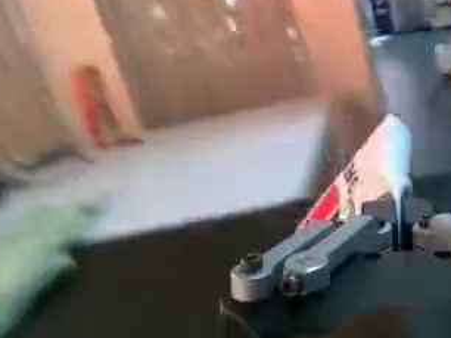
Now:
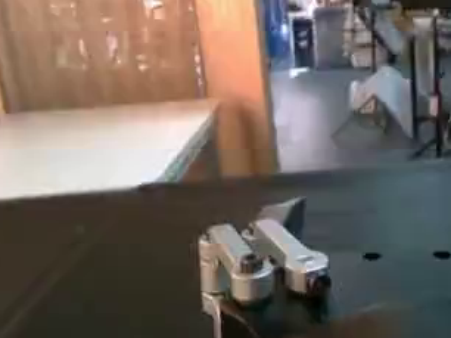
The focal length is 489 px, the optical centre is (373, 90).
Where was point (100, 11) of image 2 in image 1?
[209, 24]
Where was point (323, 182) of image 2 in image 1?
out of view
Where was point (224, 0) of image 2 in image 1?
out of view
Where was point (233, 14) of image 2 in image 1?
[333, 11]
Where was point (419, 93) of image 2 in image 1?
out of view
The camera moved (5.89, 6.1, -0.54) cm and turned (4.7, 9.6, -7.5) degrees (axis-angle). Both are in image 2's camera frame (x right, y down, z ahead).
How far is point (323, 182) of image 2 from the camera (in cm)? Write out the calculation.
Match in image 1: out of view, so can't triangulate
Estimated depth: about 63.8 cm
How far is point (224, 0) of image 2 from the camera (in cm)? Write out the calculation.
Match in image 1: out of view, so can't triangulate
Estimated depth: about 116.7 cm
